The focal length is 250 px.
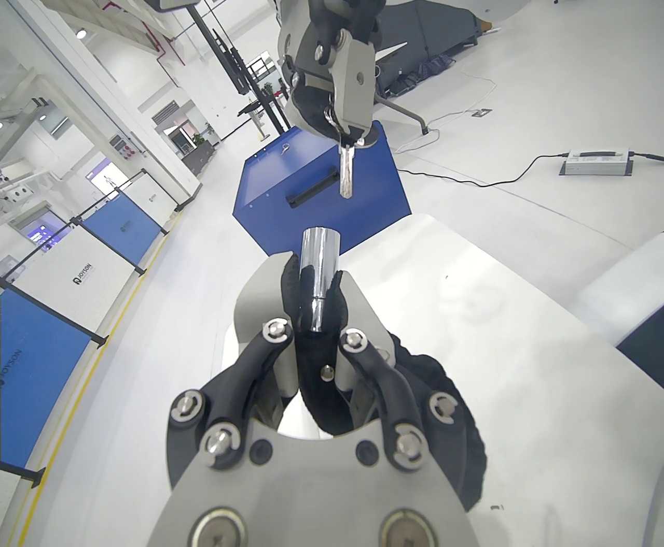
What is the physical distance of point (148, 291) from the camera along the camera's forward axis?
3.191 meters

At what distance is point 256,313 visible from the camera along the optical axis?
3.62 inches

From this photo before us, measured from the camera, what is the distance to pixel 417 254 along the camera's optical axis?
1.678 ft

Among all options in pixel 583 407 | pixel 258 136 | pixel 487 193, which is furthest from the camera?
pixel 258 136

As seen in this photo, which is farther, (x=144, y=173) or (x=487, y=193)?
(x=144, y=173)

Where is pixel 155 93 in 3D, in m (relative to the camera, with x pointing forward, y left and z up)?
(5.670, 3.919, 4.474)

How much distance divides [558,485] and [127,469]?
2.021 meters

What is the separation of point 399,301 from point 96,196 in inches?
276.47

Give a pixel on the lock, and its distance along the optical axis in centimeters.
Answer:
(319, 258), 11.4 centimeters

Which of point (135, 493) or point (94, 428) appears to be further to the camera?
point (94, 428)

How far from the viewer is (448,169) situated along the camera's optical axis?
1711 mm

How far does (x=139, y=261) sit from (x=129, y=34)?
5233mm

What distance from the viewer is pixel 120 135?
4.731m

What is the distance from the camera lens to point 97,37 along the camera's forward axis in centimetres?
459.1

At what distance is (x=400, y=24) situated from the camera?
2.967 metres

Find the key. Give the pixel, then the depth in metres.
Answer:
(347,173), 0.144 metres

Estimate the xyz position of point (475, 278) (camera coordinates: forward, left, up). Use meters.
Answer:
(0.409, -0.264, -0.001)

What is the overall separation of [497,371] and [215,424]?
1.192 ft

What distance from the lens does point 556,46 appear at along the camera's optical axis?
6.907 ft
